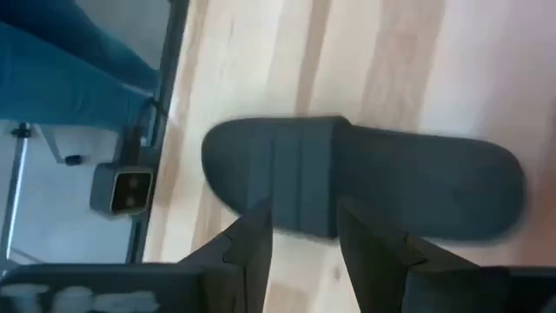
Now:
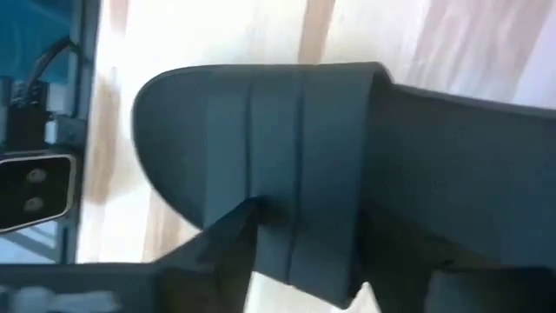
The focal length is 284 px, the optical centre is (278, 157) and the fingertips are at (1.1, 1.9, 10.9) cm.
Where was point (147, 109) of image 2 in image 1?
[212, 143]
